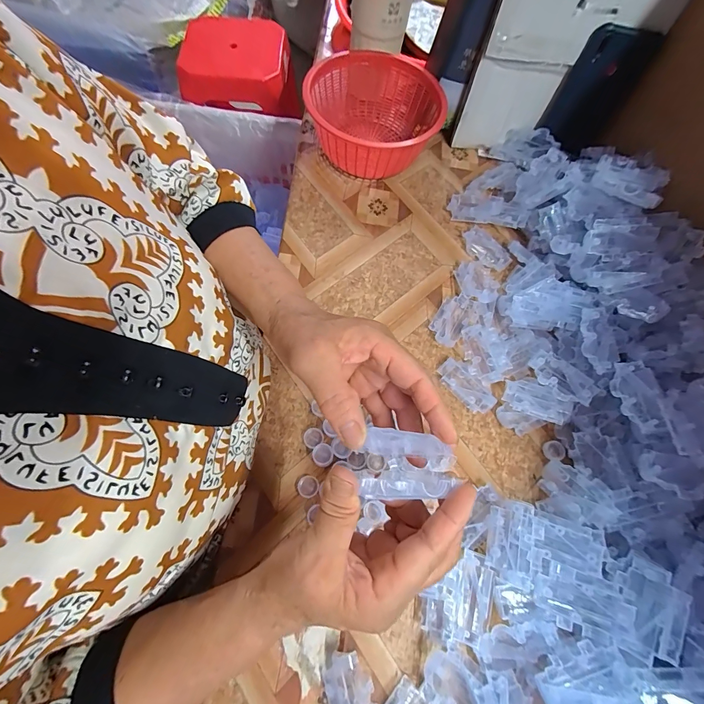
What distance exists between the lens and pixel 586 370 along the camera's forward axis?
0.374 meters

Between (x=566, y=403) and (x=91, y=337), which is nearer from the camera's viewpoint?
(x=91, y=337)

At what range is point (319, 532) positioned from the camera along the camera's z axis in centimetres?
20.3

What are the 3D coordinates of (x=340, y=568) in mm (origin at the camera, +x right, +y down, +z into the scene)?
(-7, 122, 196)

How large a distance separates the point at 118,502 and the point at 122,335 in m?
0.087

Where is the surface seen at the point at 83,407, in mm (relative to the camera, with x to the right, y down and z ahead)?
(-133, 28, 173)

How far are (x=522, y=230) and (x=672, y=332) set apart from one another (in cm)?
20.7

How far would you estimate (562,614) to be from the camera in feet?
0.940

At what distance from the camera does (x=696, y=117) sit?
0.412 metres

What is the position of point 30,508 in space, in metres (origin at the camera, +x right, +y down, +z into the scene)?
(-0.142, 0.069, 0.153)

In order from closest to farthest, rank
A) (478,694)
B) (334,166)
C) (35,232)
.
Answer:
(35,232), (478,694), (334,166)

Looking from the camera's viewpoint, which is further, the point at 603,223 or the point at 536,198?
the point at 536,198

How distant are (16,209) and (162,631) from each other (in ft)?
0.906

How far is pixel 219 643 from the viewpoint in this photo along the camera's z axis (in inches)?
8.67

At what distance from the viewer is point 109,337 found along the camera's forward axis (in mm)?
181

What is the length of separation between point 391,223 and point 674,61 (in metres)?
0.357

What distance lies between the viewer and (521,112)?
19.03 inches

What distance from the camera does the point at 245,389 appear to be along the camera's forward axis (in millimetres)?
301

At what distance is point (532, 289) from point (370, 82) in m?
0.397

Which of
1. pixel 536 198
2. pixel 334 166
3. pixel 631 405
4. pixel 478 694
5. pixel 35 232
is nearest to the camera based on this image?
pixel 35 232

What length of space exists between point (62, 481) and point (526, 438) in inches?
15.42

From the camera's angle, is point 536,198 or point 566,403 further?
point 536,198

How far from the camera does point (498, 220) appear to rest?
461 millimetres
